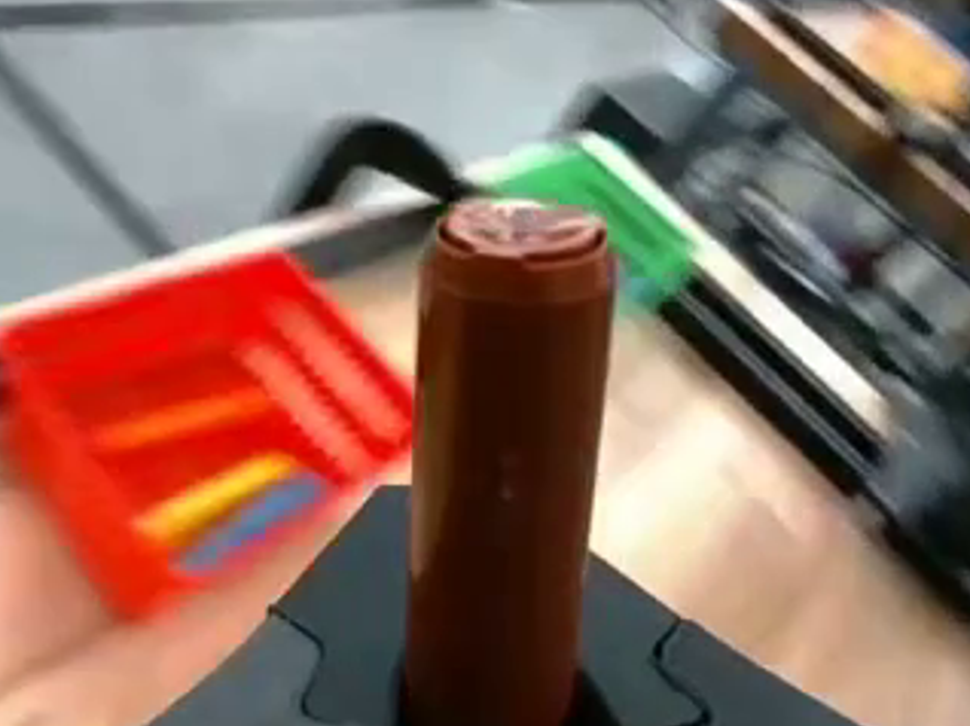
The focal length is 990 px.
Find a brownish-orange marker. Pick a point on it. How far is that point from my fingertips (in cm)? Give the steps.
Where the fingertips would meet: pixel (461, 545), depth ≈ 11.0 cm
Brownish-orange marker: pixel (513, 428), depth ≈ 6.1 cm
Forward = object depth - fingertip depth = 6.1 - 11.0 = -4.9 cm
Right of the fingertips ≈ -0.1 cm
Down from the fingertips ≈ -1.6 cm
Straight-line distance = √(forward² + right² + down²) = √((-4.9)² + (-0.1)² + (-1.6)²) = 5.2 cm
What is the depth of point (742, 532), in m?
0.587
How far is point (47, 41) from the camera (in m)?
2.130
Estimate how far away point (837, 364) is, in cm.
81.5
